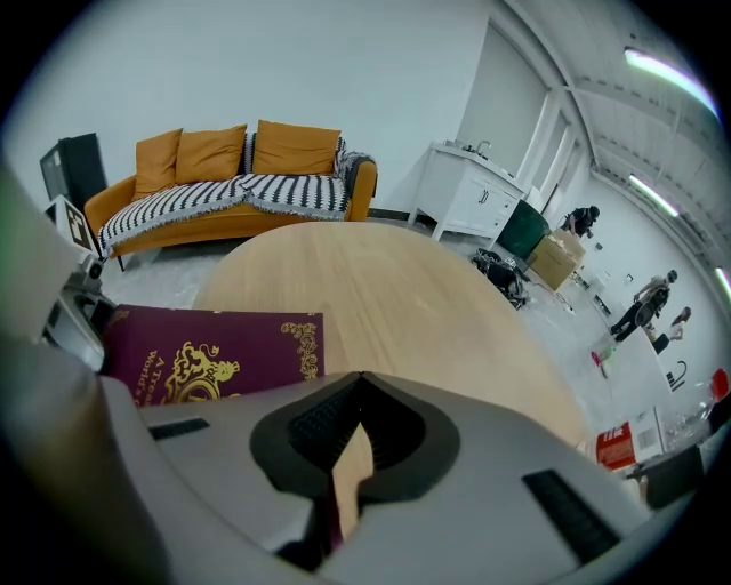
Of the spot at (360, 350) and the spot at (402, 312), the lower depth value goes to the spot at (360, 350).
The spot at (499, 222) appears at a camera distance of 1.487 metres.
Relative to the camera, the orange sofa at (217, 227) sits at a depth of 0.671 metres.
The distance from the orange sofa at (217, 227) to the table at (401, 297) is 0.930 metres.
